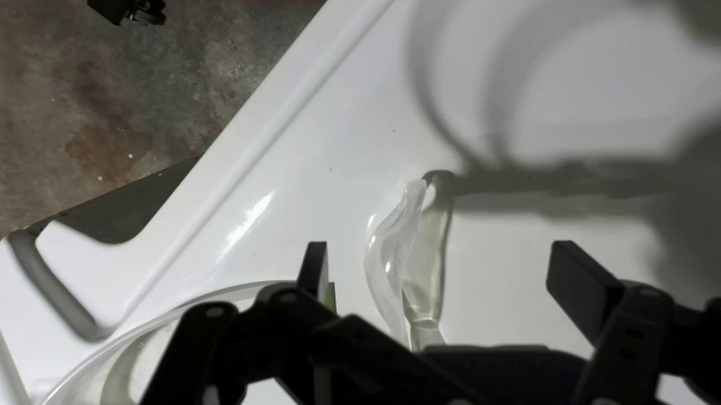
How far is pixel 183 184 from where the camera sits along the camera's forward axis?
0.28 metres

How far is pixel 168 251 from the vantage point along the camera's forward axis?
0.28 meters

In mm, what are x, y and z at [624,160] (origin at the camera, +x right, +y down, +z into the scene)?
(141, -25, 223)

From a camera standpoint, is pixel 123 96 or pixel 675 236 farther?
pixel 123 96

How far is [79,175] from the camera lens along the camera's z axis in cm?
125.9

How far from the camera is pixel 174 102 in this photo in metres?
1.18

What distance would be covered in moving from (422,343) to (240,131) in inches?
6.96

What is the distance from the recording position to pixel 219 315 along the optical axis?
10.5 cm

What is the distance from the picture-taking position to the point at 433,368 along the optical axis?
79 mm

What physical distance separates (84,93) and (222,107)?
399 mm

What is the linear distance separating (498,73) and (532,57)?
0.060ft

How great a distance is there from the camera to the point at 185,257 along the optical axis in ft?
0.85

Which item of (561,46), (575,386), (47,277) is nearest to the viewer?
(575,386)

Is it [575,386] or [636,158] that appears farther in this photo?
[636,158]

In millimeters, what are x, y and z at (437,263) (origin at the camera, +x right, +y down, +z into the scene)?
(44, 34, 244)

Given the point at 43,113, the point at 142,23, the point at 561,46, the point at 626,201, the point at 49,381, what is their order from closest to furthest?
the point at 561,46
the point at 626,201
the point at 49,381
the point at 142,23
the point at 43,113

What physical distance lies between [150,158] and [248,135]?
112.8 centimetres

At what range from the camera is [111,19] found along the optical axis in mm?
1022

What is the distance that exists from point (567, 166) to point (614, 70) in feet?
0.17

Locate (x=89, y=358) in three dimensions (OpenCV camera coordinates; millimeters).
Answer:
(-162, 91, 245)

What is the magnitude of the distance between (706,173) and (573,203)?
0.07 metres

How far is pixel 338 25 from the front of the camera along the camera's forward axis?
9.24 inches

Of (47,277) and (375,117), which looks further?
(47,277)
